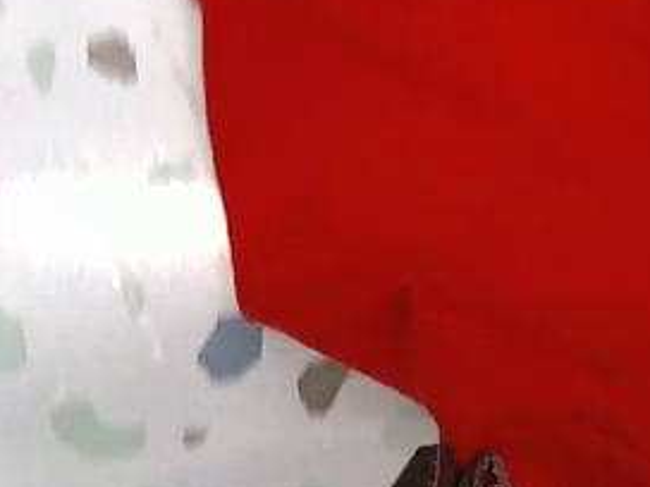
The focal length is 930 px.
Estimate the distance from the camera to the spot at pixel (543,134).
~7.9 inches
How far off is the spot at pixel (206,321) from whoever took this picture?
~8.1 inches
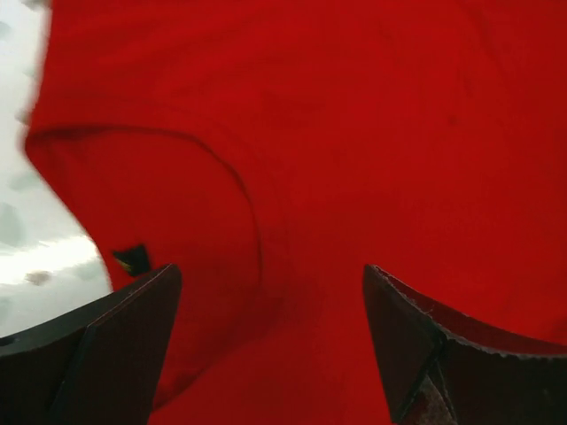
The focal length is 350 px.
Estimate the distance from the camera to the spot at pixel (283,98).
~8.7 inches
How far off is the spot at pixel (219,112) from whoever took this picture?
~8.2 inches
